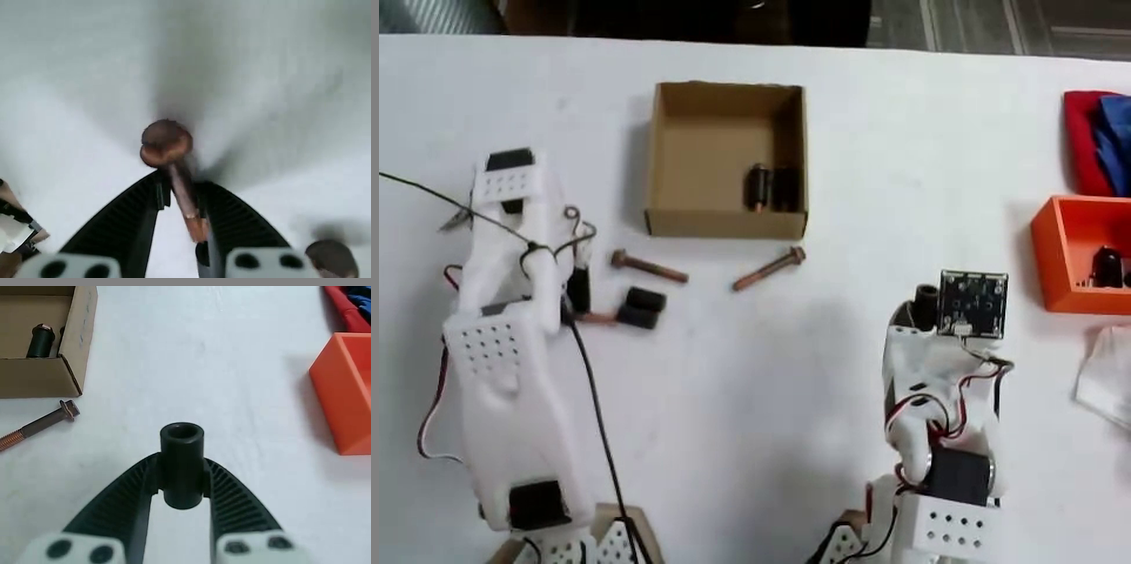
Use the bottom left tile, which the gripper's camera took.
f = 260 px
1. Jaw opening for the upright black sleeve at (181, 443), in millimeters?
21 millimeters
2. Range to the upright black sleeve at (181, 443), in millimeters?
118 millimeters
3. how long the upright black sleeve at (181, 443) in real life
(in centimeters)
4.5 centimeters
